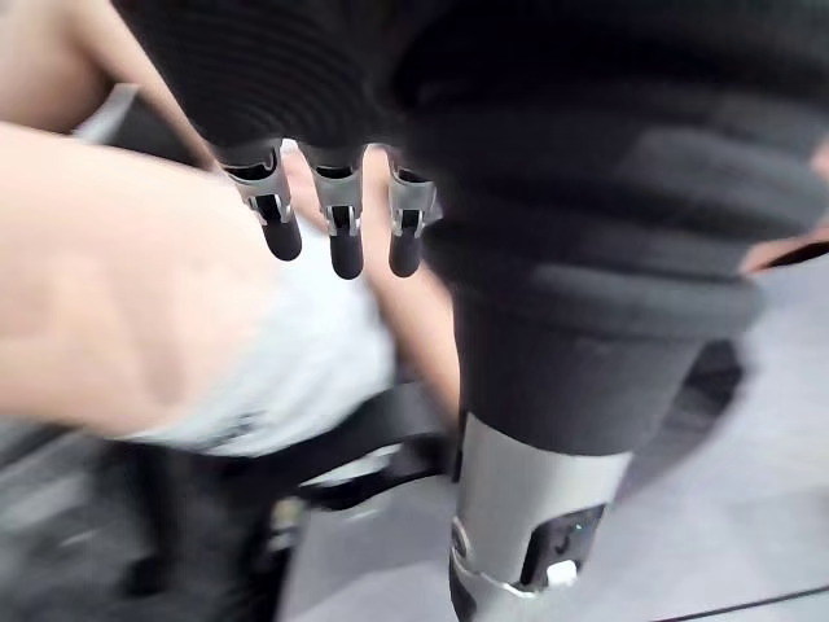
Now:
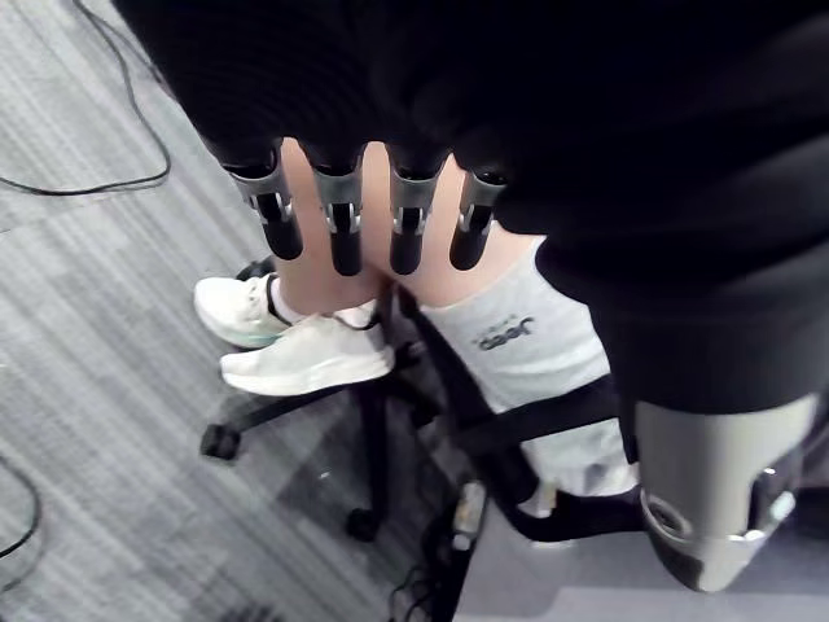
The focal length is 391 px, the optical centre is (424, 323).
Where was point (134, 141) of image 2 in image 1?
out of view
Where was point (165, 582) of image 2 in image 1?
out of view
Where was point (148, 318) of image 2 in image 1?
out of view
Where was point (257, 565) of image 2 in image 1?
out of view
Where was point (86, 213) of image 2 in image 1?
out of view
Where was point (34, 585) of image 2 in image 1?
out of view
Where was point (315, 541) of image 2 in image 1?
out of view
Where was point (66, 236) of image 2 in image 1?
out of view
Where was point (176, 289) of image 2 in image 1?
out of view
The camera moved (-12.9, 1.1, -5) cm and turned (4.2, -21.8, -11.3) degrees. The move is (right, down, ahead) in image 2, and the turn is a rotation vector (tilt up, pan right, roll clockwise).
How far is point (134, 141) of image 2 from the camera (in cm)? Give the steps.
Match in image 1: out of view, so can't triangulate
Estimated depth: about 66.0 cm
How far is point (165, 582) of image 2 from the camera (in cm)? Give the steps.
Match in image 1: out of view, so can't triangulate
Estimated depth: about 53.9 cm
